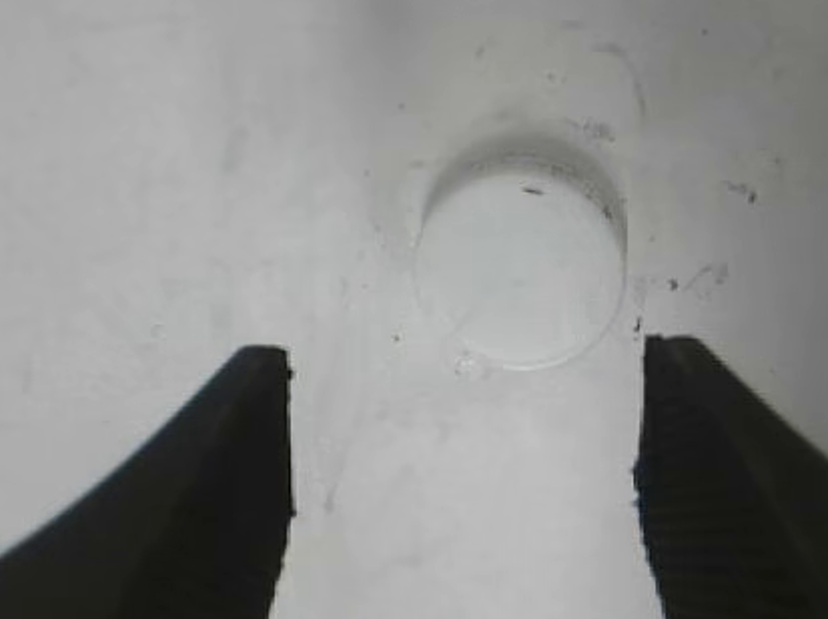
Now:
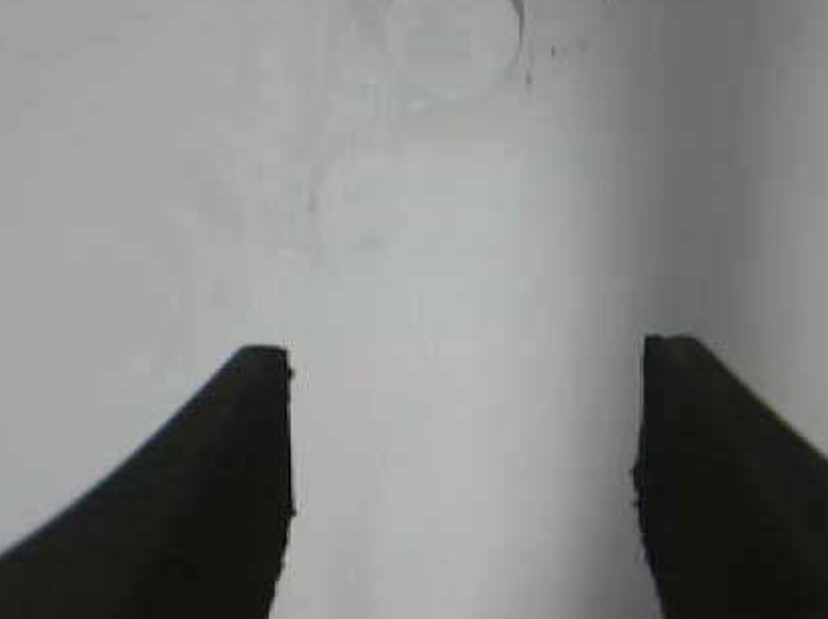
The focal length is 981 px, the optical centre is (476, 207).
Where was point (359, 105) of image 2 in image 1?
[390, 368]
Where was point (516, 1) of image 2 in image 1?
[615, 220]
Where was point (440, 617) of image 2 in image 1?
out of view
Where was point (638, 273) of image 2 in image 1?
hidden
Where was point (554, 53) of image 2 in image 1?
[678, 288]
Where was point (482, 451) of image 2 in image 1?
out of view
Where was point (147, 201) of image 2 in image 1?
hidden
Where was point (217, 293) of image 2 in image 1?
hidden
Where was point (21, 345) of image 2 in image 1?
out of view
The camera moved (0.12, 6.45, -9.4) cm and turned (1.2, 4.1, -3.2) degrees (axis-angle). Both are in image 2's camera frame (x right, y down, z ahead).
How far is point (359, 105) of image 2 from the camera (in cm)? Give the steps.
Same point in image 1: (390, 368)
Lens distortion: small
Without the rotation = (390, 368) rotated by (-1.2, -4.1, 3.2) degrees = (309, 384)
Shift in y = 384 - 105 = 279 px
Pixels from centre = 384 - 207 = 177 px
Depth = (focal length × move down - pixels from centre × move ahead) / shift = (981 × 6.45 - 177 × (-9.4)) / 279 = (6327.45 - (-1663.8)) / 279 = 7991.25 / 279 = 28.6 cm
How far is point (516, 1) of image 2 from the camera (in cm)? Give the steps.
Same point in image 1: (615, 220)
Lens distortion: small
Without the rotation = (615, 220) rotated by (-1.2, -4.1, 3.2) degrees = (543, 246)
Shift in y = 246 - 1 = 245 px
Pixels from centre = 246 - 207 = 39 px
Depth = (focal length × move down - pixels from centre × move ahead) / shift = (981 × 6.45 - 39 × (-9.4)) / 245 = (6327.45 - (-366.6)) / 245 = 6694.05 / 245 = 27.3 cm
